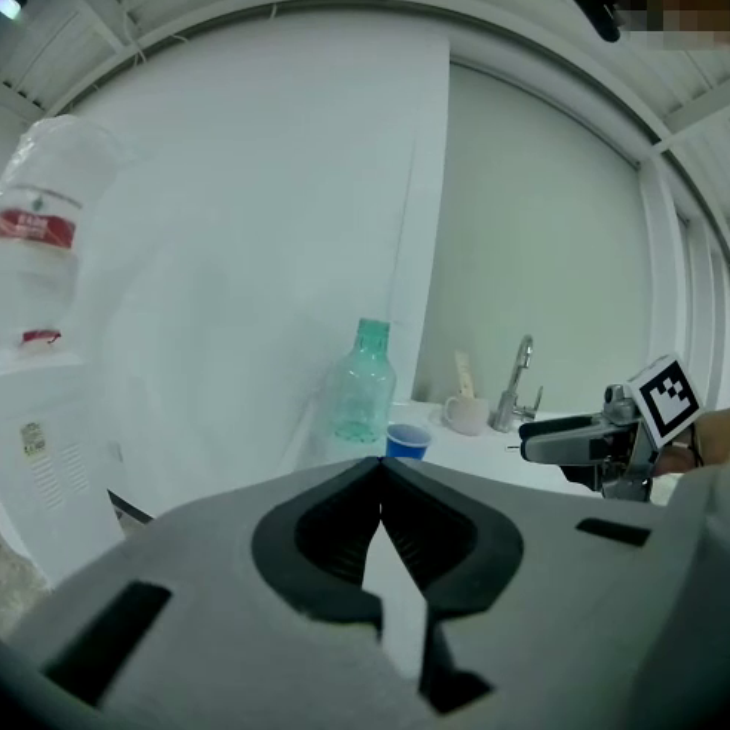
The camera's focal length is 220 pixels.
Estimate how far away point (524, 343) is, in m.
0.440
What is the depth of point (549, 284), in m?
0.752
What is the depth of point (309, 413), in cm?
46.8
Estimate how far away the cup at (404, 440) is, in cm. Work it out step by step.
True span ~ 6.3 cm
Opposite edges: (386, 439), (429, 443)
Apparent span = sqrt((429 - 386)**2 + (443 - 439)**2) = 43 px
Distance from the camera = focal length * true span / apparent span = 220 * 6.3 / 43 = 32.2 cm
